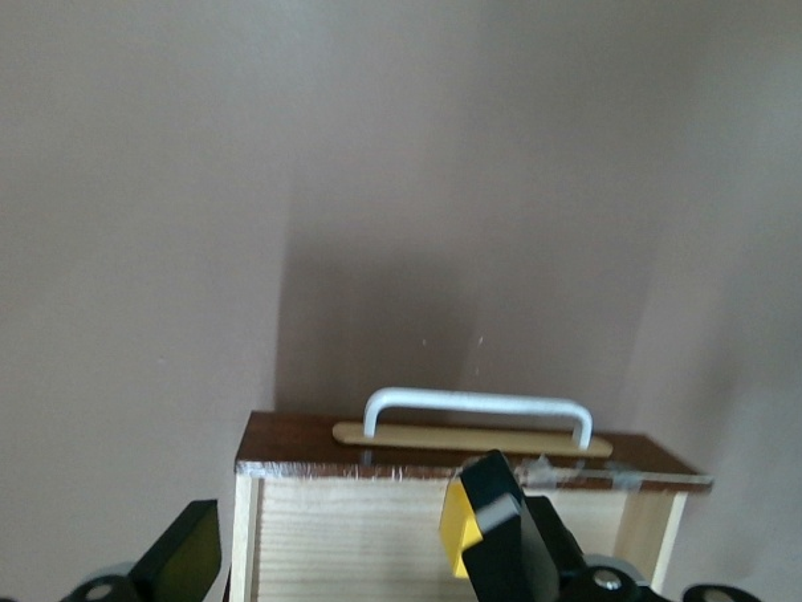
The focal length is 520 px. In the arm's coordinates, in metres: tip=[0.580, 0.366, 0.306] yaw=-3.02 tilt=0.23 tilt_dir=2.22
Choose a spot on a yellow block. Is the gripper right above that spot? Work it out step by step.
Yellow block: pixel (456, 531)
Where the gripper would land: (349, 281)
Error right in the image: about 0.057 m
Error up in the image: about -0.115 m
Image right, in the arm's axes = (cos(yaw), sin(yaw)) = (cos(-3.02), sin(-3.02)) = (-0.993, -0.121)
Image up, in the arm's axes = (-sin(yaw), cos(yaw)) = (0.121, -0.993)
Move = error right * image right + error up * image up = 0.057 * (-0.993, -0.121) + (-0.115) * (0.121, -0.993) = (-0.071, 0.107) m
Goal = tip + move = (0.580, 0.366) + (-0.071, 0.107) = (0.509, 0.473) m
Distance to move = sqrt((-0.071)^2 + 0.107^2) = 0.128 m
Lined up (within 0.02 m)? 0.128 >= 0.02, so no
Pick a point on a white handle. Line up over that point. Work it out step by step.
White handle: pixel (476, 398)
Where the gripper would land: (349, 281)
Error right in the image: about 0.082 m
Error up in the image: about -0.055 m
Image right, in the arm's axes = (cos(yaw), sin(yaw)) = (cos(-3.02), sin(-3.02)) = (-0.993, -0.121)
Image up, in the arm's axes = (-sin(yaw), cos(yaw)) = (0.121, -0.993)
Move = error right * image right + error up * image up = 0.082 * (-0.993, -0.121) + (-0.055) * (0.121, -0.993) = (-0.088, 0.045) m
Goal = tip + move = (0.580, 0.366) + (-0.088, 0.045) = (0.492, 0.411) m
Distance to move = sqrt((-0.088)^2 + 0.045^2) = 0.099 m
Lined up already (within 0.02 m)? 0.099 >= 0.02, so no
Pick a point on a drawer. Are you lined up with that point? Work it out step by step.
Drawer: pixel (363, 544)
Where the gripper would land: (349, 281)
Error right in the image: about 0.001 m
Error up in the image: about -0.183 m
Image right, in the arm's axes = (cos(yaw), sin(yaw)) = (cos(-3.02), sin(-3.02)) = (-0.993, -0.121)
Image up, in the arm's axes = (-sin(yaw), cos(yaw)) = (0.121, -0.993)
Move = error right * image right + error up * image up = 0.001 * (-0.993, -0.121) + (-0.183) * (0.121, -0.993) = (-0.023, 0.182) m
Goal = tip + move = (0.580, 0.366) + (-0.023, 0.182) = (0.557, 0.548) m
Distance to move = sqrt((-0.023)^2 + 0.182^2) = 0.183 m
Lined up (within 0.02 m)? 0.183 >= 0.02, so no
